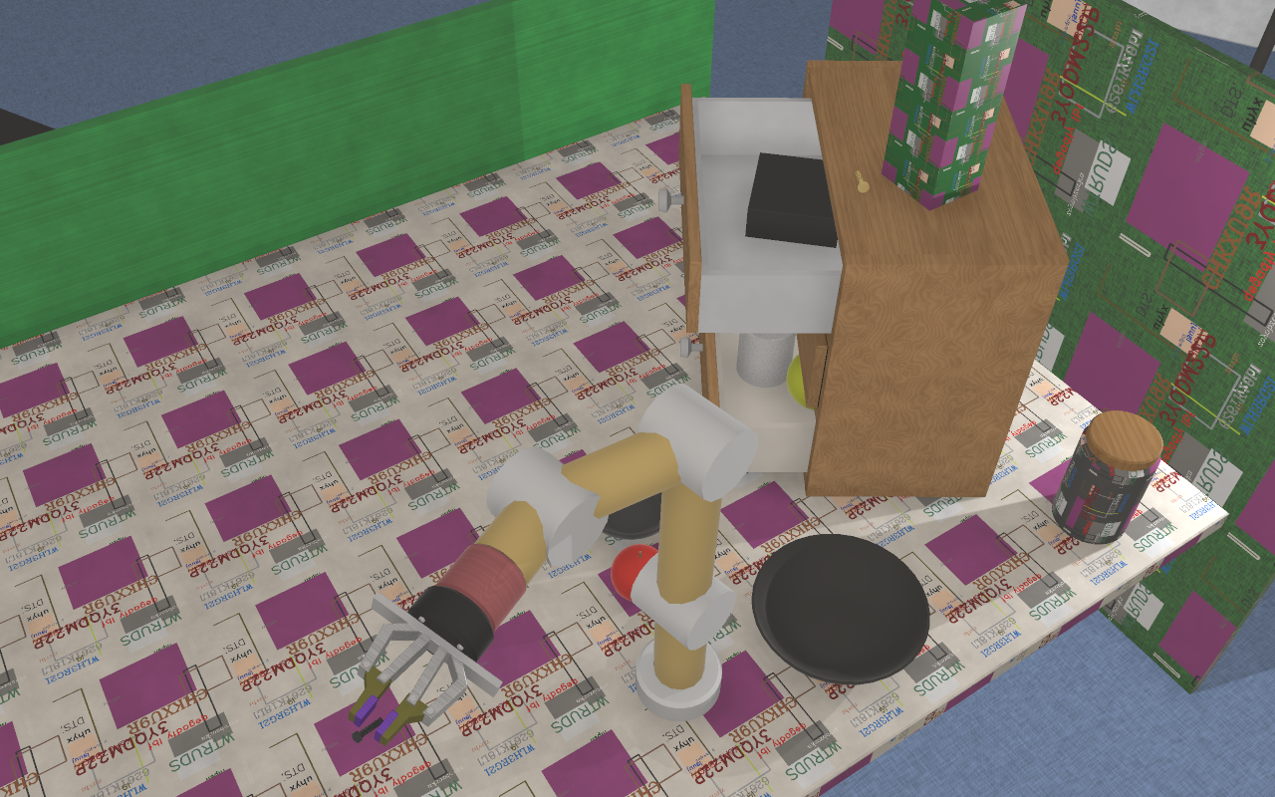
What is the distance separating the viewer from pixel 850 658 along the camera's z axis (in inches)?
47.99

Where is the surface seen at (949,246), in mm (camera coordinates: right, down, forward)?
(307, -150, 1134)

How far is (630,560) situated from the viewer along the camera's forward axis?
1.24 metres

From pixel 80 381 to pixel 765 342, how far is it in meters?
0.89

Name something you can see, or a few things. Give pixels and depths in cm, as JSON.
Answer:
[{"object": "bowl", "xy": [841, 609], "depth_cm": 126.1}]

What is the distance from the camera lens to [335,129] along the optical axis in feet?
5.30

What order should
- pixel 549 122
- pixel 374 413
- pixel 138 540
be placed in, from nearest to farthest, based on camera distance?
pixel 138 540
pixel 374 413
pixel 549 122

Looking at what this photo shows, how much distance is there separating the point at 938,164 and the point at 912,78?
8.7 cm

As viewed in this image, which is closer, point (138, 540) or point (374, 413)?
point (138, 540)

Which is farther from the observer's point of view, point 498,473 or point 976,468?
point 976,468

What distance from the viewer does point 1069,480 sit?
129.8 cm

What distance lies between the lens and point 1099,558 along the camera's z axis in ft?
4.31

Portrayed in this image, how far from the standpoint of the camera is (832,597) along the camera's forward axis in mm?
1271

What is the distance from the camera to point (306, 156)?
161.9 cm

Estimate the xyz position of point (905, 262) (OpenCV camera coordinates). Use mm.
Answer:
(260, -132, 1116)

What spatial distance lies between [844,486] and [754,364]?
19.7 cm

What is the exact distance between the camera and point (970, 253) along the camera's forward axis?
3.697 ft

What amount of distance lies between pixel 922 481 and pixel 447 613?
0.71 m
